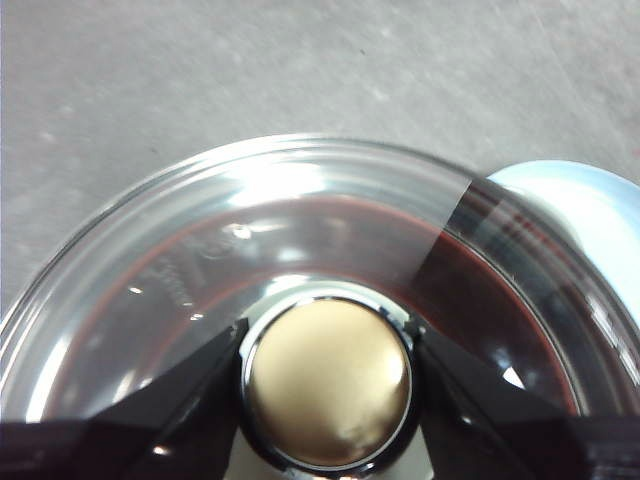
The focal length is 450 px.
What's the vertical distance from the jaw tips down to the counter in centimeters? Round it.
About 18 cm
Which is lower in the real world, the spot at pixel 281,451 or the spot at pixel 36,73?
The spot at pixel 36,73
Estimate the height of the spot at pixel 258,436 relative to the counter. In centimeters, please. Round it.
About 19 cm
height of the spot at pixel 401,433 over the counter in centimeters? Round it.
About 20 cm
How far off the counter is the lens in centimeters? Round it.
About 31 cm
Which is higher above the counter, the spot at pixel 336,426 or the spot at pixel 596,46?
The spot at pixel 336,426
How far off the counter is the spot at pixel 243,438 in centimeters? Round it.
About 19 cm
